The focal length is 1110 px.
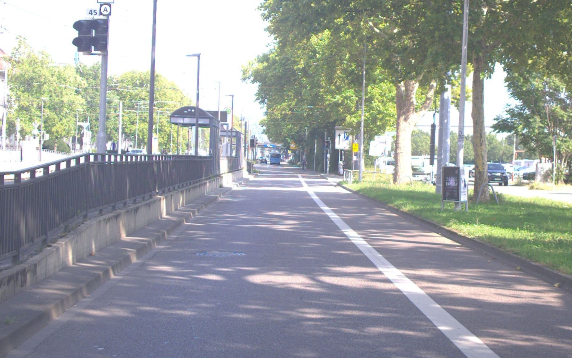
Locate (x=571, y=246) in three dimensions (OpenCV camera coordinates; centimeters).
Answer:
(448, 105, 1747)

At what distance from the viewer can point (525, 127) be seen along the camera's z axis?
7840 cm

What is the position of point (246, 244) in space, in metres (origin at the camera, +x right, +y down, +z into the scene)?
(-0.69, 1.14, 19.58)

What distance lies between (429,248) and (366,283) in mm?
5723

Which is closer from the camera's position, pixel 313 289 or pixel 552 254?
pixel 313 289

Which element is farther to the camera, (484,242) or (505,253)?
(484,242)

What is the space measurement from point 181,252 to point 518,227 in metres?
7.45

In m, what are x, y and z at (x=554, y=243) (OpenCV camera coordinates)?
(4.44, 1.05, 18.40)

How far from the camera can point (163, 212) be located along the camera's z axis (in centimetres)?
2366

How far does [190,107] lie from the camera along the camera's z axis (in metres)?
47.0

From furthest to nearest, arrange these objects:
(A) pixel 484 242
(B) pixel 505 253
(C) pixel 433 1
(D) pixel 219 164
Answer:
(D) pixel 219 164 → (C) pixel 433 1 → (A) pixel 484 242 → (B) pixel 505 253

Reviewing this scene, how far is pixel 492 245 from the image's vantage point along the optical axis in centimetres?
1848

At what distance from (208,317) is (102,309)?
1.19 m

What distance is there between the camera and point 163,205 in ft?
77.8

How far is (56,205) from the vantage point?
512 inches

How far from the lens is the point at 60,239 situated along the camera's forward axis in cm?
1350

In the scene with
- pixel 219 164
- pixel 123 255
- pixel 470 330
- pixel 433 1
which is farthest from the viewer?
pixel 219 164

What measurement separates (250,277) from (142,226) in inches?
249

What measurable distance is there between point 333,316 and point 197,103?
36.8 m

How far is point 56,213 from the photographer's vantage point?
13.1 m

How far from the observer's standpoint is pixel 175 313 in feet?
35.3

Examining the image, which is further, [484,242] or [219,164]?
[219,164]

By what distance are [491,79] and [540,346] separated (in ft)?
89.1
